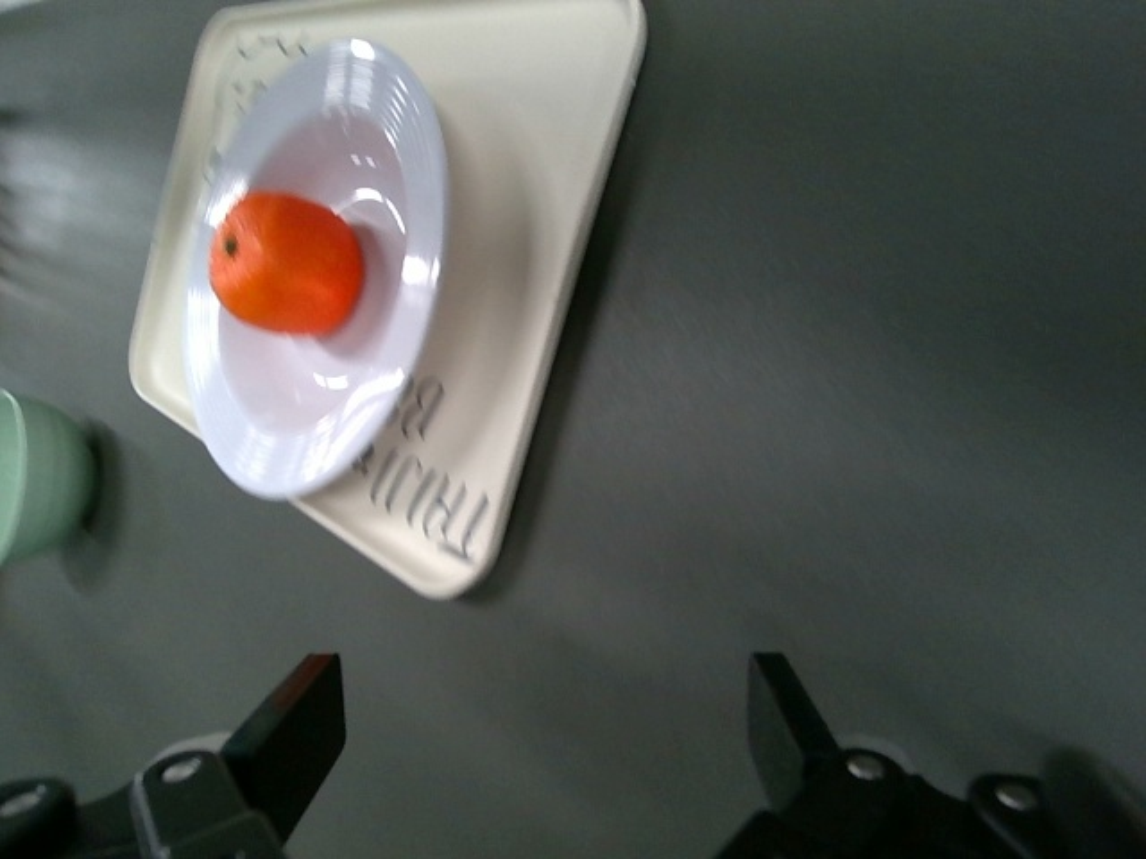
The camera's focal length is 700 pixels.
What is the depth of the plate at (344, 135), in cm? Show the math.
True span ≈ 21.9 cm
Opposite edges: (286, 497), (343, 40)
Apparent span = √((343 - 286)² + (497 - 40)²) = 461 px
Distance from the camera = focal length · true span / apparent span = 700 · 21.9 / 461 = 33.3 cm
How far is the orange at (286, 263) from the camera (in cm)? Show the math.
True span ≈ 6.4 cm
Opposite edges: (265, 328), (308, 201)
Apparent span = √((308 - 265)² + (328 - 201)²) = 134 px
Distance from the camera = focal length · true span / apparent span = 700 · 6.4 / 134 = 33.4 cm
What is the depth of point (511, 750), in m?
0.275
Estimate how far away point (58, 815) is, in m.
0.096
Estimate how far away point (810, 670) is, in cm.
21.0
